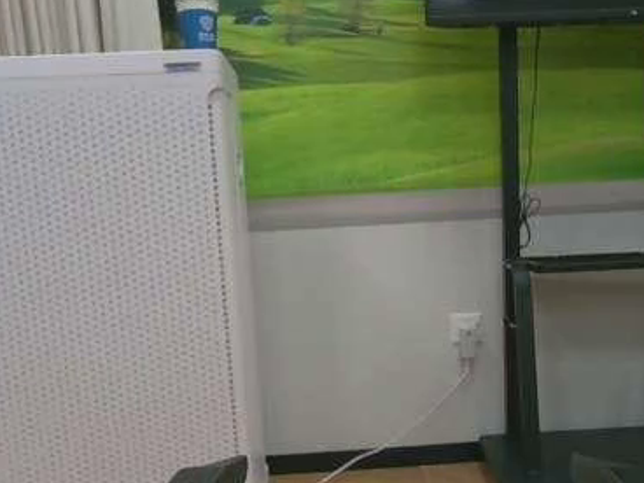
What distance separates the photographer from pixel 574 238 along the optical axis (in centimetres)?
186.4

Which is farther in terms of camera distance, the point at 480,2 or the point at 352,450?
the point at 352,450

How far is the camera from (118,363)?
140.2 centimetres

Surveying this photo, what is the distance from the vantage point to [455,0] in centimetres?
159.5

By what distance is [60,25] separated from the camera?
1.70 m

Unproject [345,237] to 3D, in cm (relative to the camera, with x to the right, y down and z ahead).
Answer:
(6.5, -0.8, 187.2)

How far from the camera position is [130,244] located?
1386mm

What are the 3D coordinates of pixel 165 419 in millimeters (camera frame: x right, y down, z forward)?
(-320, 366, 1408)

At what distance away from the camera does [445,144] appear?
185.0 cm

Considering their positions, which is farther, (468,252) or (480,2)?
(468,252)

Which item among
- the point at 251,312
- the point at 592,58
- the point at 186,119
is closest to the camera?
the point at 186,119

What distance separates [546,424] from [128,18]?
60.05 inches

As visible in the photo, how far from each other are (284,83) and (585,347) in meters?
1.10

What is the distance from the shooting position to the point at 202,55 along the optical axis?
1.36 m

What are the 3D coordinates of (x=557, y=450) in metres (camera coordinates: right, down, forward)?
(0.613, 0.545, 1.712)

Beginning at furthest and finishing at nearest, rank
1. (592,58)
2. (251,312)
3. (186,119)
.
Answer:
(592,58) → (251,312) → (186,119)

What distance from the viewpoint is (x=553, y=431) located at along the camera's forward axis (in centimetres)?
186.3

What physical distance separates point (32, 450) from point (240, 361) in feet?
1.52

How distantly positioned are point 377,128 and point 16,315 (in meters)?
0.98

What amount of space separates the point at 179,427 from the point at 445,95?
1.07m

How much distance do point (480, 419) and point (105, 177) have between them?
118.8 centimetres

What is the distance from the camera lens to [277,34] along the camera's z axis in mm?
1839

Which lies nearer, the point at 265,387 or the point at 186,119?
the point at 186,119
